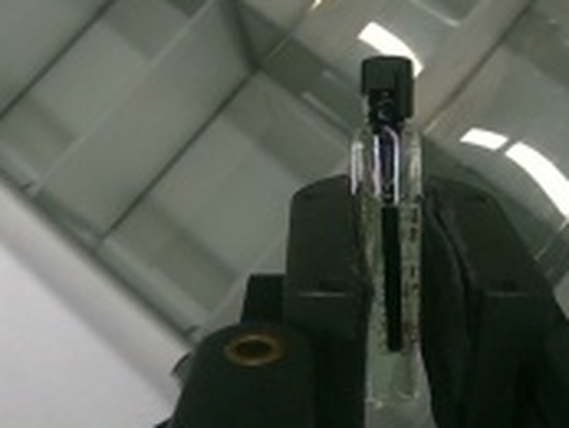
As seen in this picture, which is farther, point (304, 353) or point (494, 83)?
point (494, 83)

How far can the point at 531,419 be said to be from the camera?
74mm

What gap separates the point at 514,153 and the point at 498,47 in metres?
0.031

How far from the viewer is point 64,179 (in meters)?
0.162

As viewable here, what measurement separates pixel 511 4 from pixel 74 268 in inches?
5.26

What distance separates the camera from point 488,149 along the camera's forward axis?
0.613ft

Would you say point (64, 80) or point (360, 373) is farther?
point (64, 80)

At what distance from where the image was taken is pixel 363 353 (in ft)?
0.265

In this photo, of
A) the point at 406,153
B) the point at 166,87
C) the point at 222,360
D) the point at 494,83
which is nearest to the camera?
the point at 222,360

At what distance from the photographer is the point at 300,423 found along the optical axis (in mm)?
61

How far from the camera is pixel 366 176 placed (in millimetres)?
95

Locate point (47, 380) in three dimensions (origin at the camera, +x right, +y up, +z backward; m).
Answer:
(-0.061, -0.043, -0.190)

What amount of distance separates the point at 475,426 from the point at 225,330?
3.0 centimetres

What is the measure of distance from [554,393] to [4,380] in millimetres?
161

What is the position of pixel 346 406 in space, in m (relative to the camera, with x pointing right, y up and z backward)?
(0.007, -0.021, -0.078)

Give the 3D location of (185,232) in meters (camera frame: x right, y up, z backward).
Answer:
(-0.026, -0.005, -0.193)

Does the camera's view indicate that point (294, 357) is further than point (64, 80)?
No

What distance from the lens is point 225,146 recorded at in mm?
197

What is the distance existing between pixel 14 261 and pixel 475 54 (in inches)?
5.29

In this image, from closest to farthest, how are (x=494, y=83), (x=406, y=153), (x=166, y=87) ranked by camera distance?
(x=406, y=153), (x=166, y=87), (x=494, y=83)

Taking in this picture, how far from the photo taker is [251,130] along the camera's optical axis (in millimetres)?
197

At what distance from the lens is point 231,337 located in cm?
7.4

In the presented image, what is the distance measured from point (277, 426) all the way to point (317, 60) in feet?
0.461
